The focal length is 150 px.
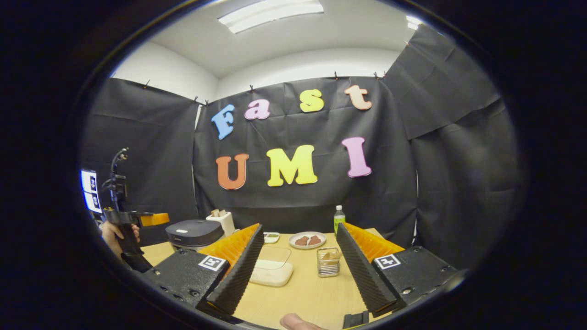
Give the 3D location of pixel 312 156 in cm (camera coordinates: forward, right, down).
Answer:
(98.8, 12.6, -8.8)

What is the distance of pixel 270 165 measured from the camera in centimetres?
103.1

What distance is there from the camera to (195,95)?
1521 mm

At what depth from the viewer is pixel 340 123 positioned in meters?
0.957

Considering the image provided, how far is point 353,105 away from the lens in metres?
0.948

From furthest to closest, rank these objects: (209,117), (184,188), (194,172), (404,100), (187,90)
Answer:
1. (187,90)
2. (209,117)
3. (194,172)
4. (184,188)
5. (404,100)

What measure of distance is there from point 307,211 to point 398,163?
72.9 cm

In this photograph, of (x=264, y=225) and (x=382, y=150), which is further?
(x=264, y=225)

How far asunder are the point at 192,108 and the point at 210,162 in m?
0.701

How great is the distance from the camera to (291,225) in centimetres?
93.5

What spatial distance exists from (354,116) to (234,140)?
3.135 ft

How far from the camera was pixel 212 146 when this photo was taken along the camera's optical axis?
1139 millimetres

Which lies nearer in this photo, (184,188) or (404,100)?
(404,100)

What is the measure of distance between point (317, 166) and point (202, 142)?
103.6 cm

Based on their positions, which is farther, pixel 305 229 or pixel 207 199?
pixel 207 199

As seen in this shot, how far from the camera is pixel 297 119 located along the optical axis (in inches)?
40.84

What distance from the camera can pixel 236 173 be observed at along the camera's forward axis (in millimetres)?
1061

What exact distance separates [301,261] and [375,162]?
799mm

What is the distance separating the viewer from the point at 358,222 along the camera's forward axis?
0.856 m

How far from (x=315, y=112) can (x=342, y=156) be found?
429mm

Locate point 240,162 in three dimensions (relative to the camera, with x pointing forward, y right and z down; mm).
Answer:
(1064, -406, -51)

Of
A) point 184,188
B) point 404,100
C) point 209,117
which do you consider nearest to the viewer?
point 404,100

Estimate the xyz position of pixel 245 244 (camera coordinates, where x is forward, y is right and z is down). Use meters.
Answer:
(0.105, -0.041, 0.073)
